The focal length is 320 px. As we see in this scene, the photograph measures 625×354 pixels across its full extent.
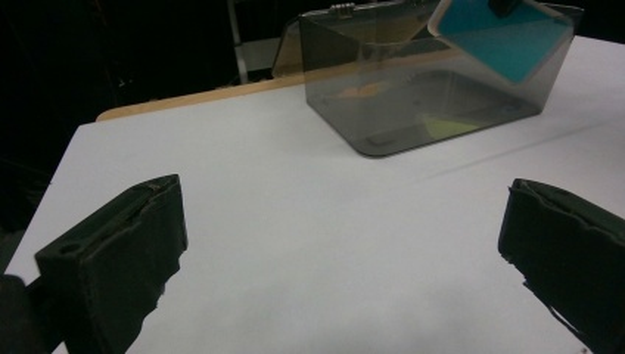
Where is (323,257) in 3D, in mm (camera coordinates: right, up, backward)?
(8, -50, -200)

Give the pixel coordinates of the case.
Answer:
(491,36)

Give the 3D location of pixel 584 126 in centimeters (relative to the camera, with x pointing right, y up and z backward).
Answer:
(27.0, 5.0, -31.2)

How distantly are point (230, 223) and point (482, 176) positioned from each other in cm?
20.1

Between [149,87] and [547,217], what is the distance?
1.994m

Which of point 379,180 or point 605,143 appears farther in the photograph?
point 605,143

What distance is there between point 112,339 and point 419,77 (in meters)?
0.250

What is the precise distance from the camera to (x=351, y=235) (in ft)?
0.701

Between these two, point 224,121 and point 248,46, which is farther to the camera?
point 248,46

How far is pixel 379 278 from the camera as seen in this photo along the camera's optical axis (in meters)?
0.185

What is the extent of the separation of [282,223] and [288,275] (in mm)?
44

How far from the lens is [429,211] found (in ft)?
0.743

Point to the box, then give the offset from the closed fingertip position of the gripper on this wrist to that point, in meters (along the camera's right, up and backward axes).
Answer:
[413,103], offset (0.074, 0.067, -0.150)

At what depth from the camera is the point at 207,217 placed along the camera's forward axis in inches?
9.27

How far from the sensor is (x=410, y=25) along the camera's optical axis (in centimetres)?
41.3

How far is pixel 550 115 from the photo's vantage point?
33.2 cm

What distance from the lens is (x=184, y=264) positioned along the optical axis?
201mm

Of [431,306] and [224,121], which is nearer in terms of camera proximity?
[431,306]

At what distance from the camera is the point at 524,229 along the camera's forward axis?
0.082 meters
